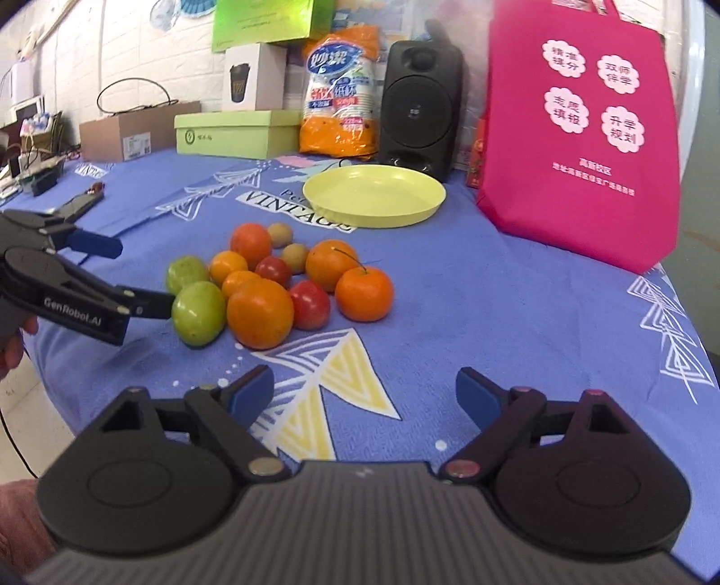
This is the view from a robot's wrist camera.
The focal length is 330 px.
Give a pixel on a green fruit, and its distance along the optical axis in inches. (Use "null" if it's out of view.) (x=198, y=311), 8.2 inches
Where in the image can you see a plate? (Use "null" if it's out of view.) (x=374, y=196)
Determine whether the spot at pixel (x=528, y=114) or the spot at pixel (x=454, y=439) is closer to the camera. The spot at pixel (x=454, y=439) is the nearer one.
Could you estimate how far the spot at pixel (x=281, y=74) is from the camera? 24.8 inches or so.
